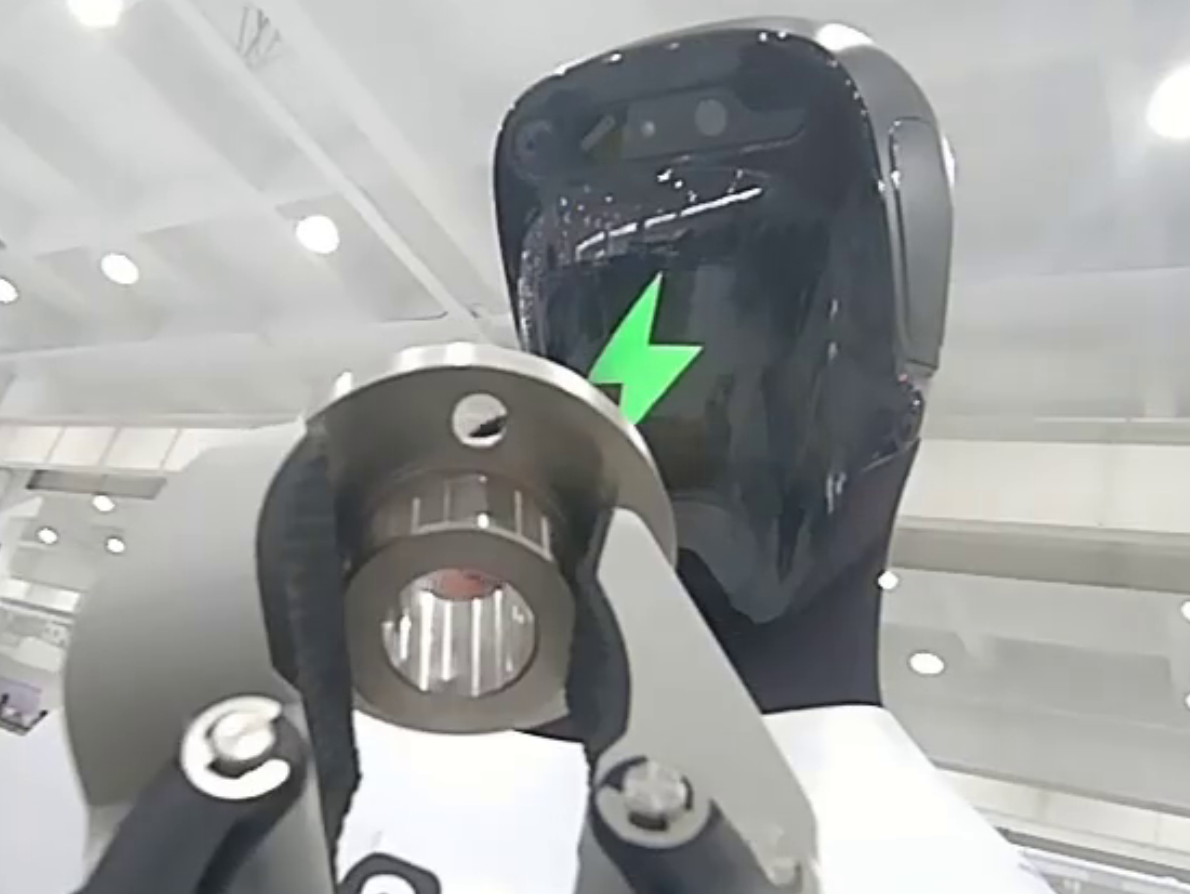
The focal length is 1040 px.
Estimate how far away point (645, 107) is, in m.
0.358
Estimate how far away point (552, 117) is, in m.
0.377
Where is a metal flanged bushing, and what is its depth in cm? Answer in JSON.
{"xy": [485, 468], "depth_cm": 13.1}
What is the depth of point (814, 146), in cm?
33.8
